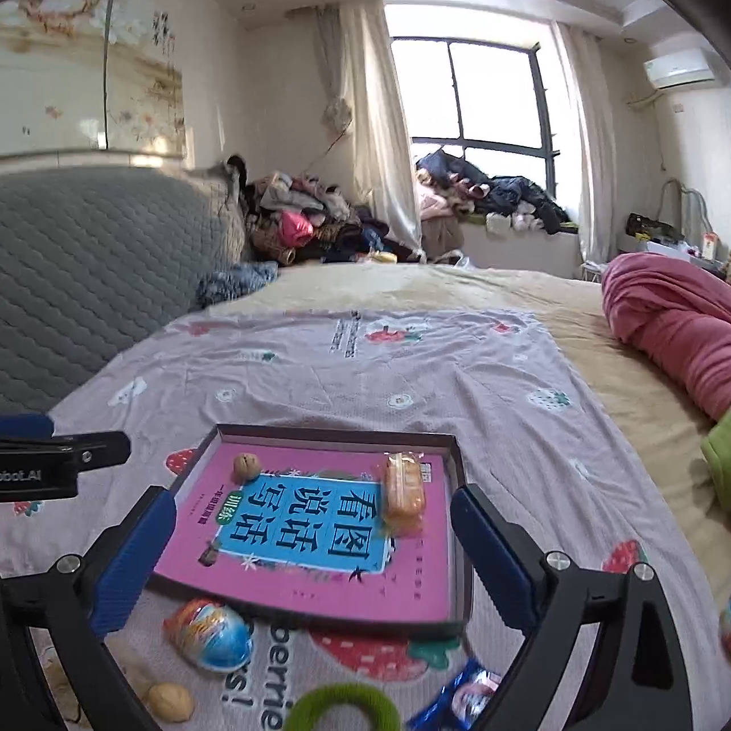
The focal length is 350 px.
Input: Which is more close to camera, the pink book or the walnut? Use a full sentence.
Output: Looking at the pink book and the walnut, the camera sits closer to the pink book.
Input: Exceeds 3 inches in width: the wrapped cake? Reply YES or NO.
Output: NO
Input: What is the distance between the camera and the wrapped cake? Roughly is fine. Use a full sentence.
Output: The wrapped cake sits 13 inches from the camera.
